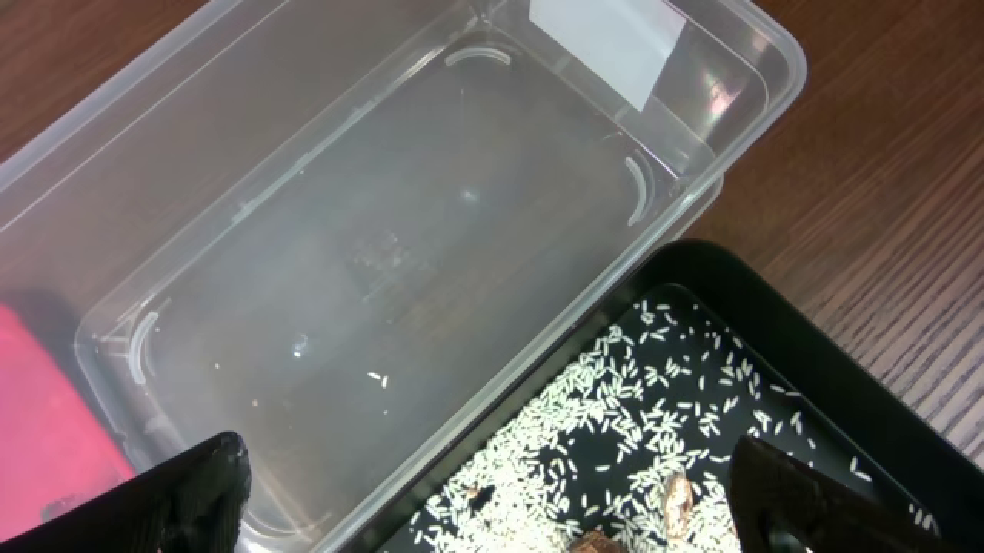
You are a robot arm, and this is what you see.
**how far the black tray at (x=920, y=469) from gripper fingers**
Something like 21.7 centimetres.

